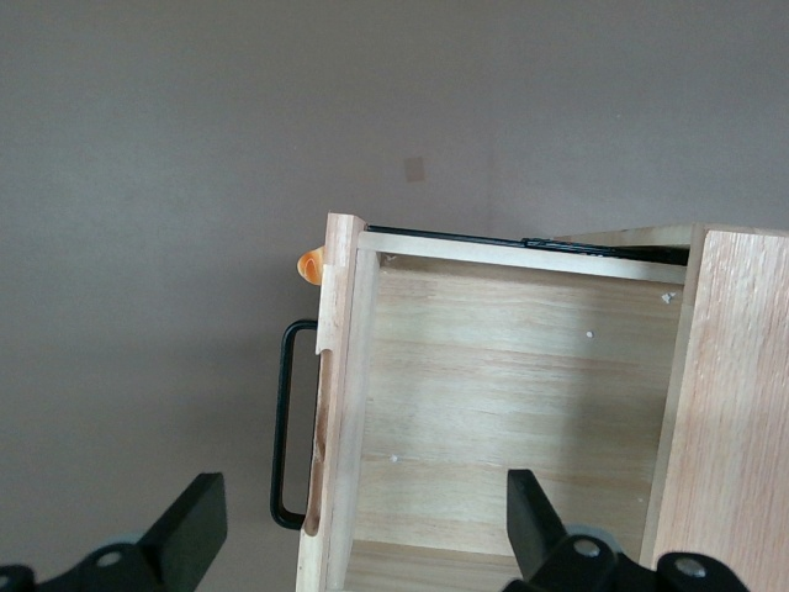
Question: How far must the end effector travel sideways and vertically to aim directly at the black handle at [291, 521] in mm?
Answer: 71 left, then 154 down

Question: Find: distance between gripper tips and the drawer at [477, 360]. [mm] Just the number.
Answer: 259

Question: How far is the black handle at [291, 521] from where the picture was taken in mm? Just the number.
Answer: 378

